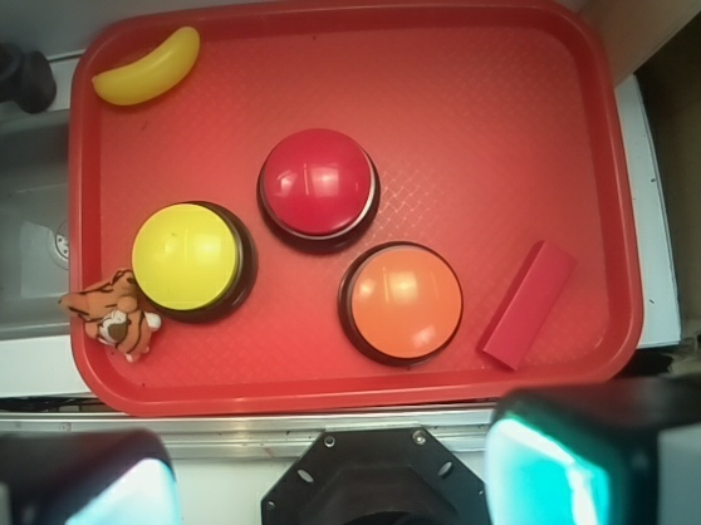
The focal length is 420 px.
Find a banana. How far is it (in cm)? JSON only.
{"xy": [146, 67], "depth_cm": 31.4}
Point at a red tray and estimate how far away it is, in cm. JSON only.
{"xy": [483, 113], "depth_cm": 33.6}
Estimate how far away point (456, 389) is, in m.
0.31
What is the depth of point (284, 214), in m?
0.30
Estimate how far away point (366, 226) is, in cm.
32.1
